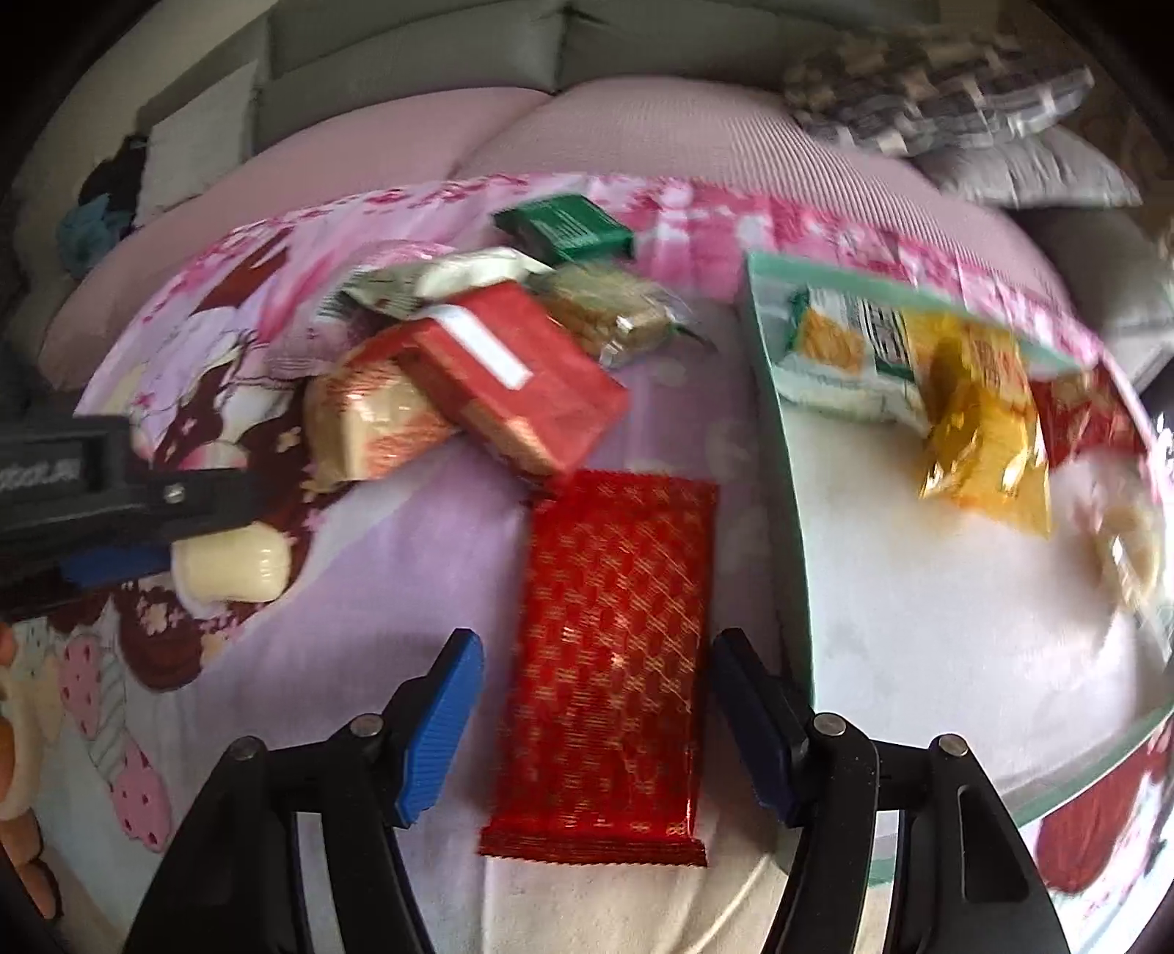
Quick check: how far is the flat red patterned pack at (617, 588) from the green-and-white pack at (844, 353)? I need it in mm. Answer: 118
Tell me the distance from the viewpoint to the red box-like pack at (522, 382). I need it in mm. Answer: 126
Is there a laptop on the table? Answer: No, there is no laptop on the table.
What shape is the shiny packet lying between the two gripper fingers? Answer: A flat rectangle
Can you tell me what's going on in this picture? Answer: A black gripper with blue pads reaches over a red patterned packet on a colourful cloth, with other wrapped items nearby, some in a green-rimmed tray, and a pink and grey sofa behind.
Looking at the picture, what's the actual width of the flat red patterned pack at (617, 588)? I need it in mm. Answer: 52
